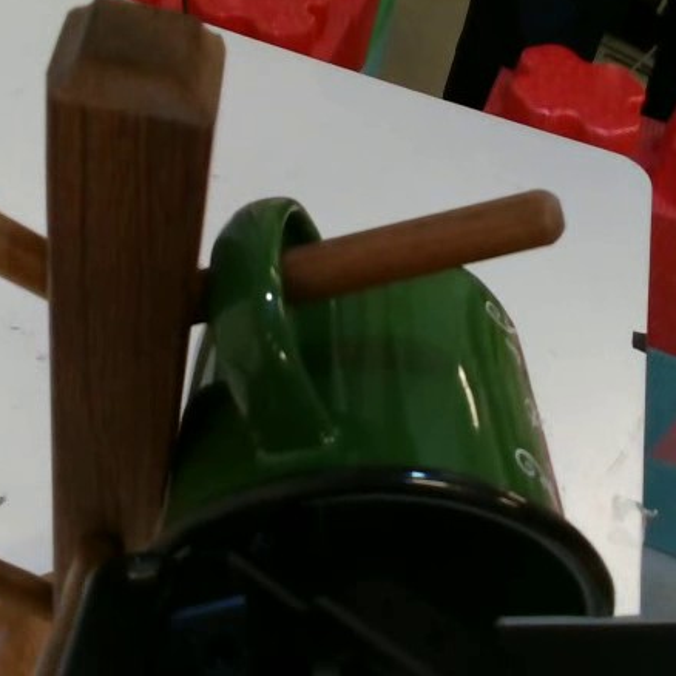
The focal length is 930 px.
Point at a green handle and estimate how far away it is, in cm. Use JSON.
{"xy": [267, 326], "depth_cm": 14.6}
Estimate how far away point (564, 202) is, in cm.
65.4
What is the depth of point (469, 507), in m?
0.150
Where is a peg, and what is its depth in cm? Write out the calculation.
Location: (419, 247)
Edges: (284, 278), (562, 213)
Apparent size = sqrt((562 - 284)^2 + (278 - 213)^2) = 285 px
True size ≈ 4.5 cm
Depth = focal length * true size / apparent size = 930 * 4.5 / 285 = 14.7 cm
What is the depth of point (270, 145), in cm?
63.6
